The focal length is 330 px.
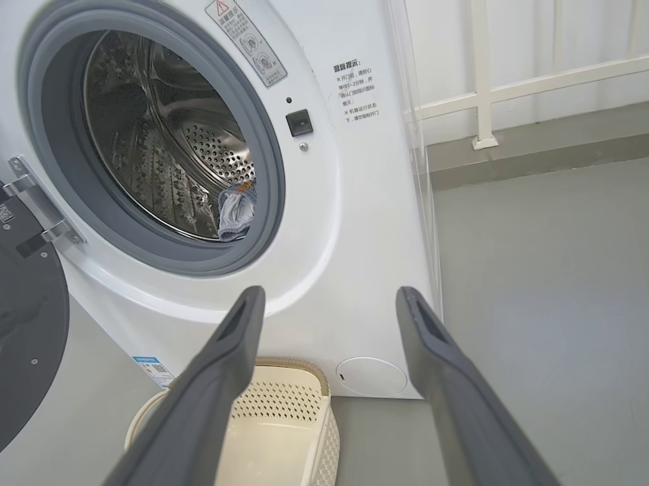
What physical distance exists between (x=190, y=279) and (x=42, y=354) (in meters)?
0.211

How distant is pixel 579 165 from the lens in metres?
0.956

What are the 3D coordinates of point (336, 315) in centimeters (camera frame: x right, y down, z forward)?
(1.5, 9.4, 42.8)

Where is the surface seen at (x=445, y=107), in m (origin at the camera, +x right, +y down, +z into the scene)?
(0.372, -0.416, 1.014)

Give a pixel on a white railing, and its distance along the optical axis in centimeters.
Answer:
(564, 80), 95.2 centimeters

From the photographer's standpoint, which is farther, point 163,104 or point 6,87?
point 163,104

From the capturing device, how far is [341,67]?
263 mm

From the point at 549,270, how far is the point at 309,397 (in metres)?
0.534

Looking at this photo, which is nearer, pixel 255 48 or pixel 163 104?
pixel 255 48

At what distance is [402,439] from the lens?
47.8cm

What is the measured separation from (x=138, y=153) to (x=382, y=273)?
0.510 meters

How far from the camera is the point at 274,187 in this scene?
1.160 feet

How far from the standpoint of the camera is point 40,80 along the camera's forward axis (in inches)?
13.19

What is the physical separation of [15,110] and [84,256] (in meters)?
0.214

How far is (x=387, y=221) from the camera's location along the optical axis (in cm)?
33.4

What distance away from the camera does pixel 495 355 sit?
54.9 cm

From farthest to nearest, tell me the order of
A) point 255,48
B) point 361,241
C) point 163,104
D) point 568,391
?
1. point 163,104
2. point 568,391
3. point 361,241
4. point 255,48

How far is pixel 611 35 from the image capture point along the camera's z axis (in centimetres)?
88.1
